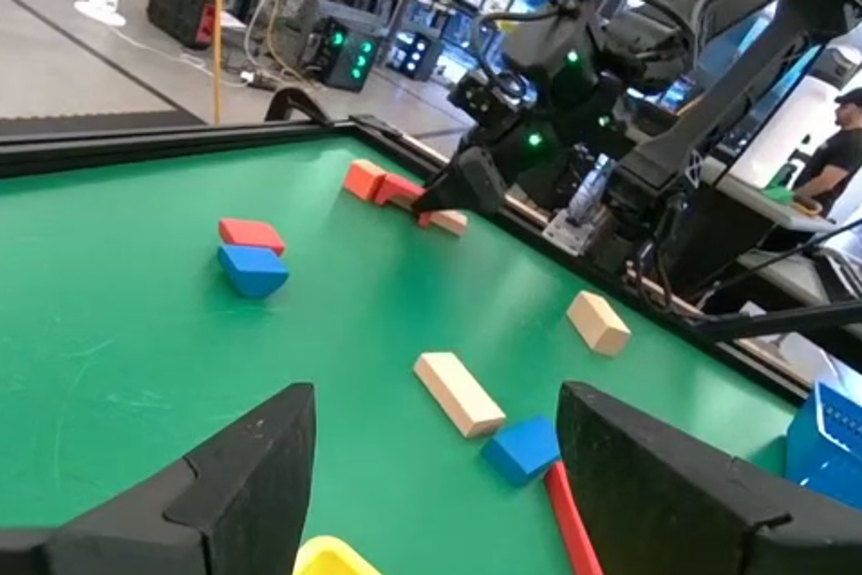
In image space from the wrist cam, does the gripper go up or down toward the blue cube near (519,449)? Answer in a sentence. In the gripper's camera frame, the direction toward the blue cube near (519,449) is down.
Robot, how far forward along the gripper's pointing direction is the red block near (243,232) from your fingertips? A rough figure will do. Answer in a sentence. Moving straight along its axis, the tool tip reaches the level of the red block near (243,232) after 296 mm.
Left or right: where is the blue cube near (519,449) relative to the jaws? Answer in a sentence. In the photo, the blue cube near (519,449) is found to the right of the gripper.
Should the TCP slide left or right to align with the red block near (243,232)? Answer in a sentence. To reach the red block near (243,232), the hand has to go left.
Estimate how much forward motion is left before the fingertips draw even with the blue cube near (519,449). A rough figure will do. Answer in a sentence. The forward offset of the blue cube near (519,449) from the gripper's fingertips along the gripper's pointing direction is 198 mm.
